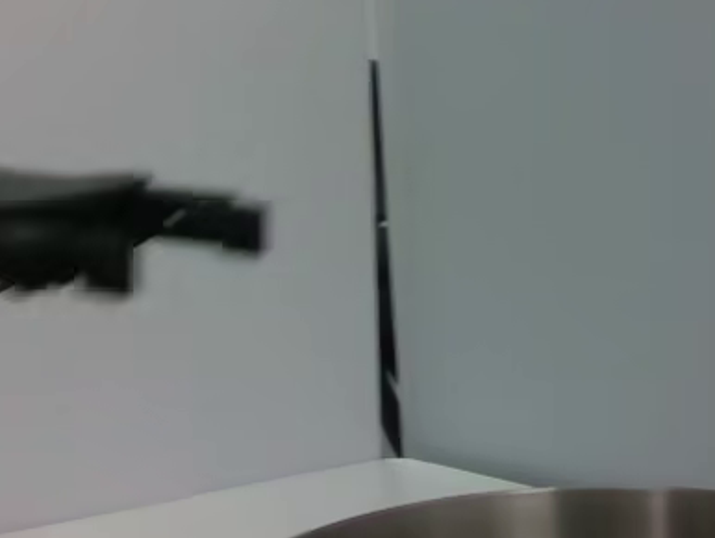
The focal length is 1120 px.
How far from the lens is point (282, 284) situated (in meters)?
0.921

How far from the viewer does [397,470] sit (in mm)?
922

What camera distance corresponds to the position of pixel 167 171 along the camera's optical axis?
87.0cm

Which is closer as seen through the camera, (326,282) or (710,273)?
(710,273)

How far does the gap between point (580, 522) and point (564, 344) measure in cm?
37.1

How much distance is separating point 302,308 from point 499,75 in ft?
0.828

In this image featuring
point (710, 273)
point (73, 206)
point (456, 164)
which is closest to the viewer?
point (73, 206)

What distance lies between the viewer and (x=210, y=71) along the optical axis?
885 millimetres

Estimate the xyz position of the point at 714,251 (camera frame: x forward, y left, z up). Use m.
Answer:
(0.688, -0.223, 0.011)

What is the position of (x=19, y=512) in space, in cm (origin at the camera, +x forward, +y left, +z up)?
(82.0, 23.5, -17.0)

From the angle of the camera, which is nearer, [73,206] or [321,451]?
[73,206]

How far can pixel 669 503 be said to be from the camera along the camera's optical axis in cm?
42.7

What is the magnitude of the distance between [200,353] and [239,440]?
7.6 cm

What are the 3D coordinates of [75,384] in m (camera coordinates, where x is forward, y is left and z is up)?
(0.838, 0.203, -0.083)

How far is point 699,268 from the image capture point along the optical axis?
2.289ft

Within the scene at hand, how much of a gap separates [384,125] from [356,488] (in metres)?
0.307

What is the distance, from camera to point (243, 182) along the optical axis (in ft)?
2.956

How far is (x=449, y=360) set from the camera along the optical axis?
3.010 feet

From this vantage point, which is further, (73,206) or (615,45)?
(615,45)

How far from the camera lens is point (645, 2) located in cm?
71.4

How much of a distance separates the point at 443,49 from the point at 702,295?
0.309 meters

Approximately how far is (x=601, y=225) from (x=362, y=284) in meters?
0.259

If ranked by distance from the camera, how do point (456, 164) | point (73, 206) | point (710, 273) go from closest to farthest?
point (73, 206) < point (710, 273) < point (456, 164)
